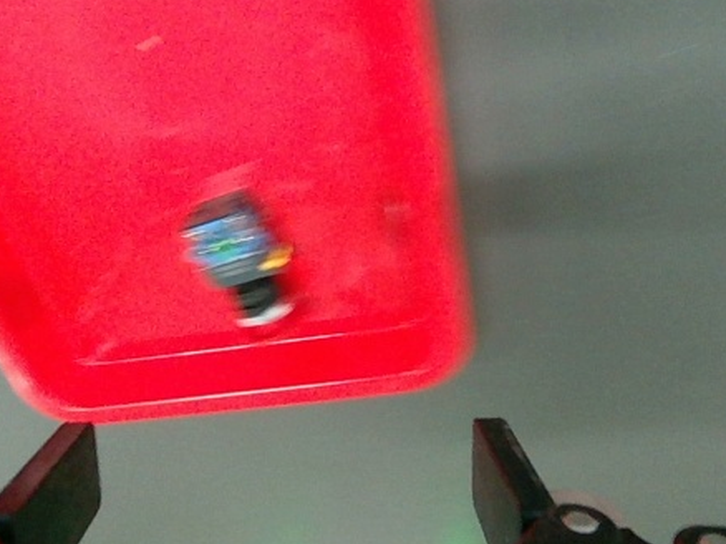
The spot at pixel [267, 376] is 1.8cm above the table.
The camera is 29.8cm above the table.
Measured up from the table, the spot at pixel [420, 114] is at 2.5cm.
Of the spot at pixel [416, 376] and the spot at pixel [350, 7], the spot at pixel [350, 7] is lower.
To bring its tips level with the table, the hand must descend 18.7cm.
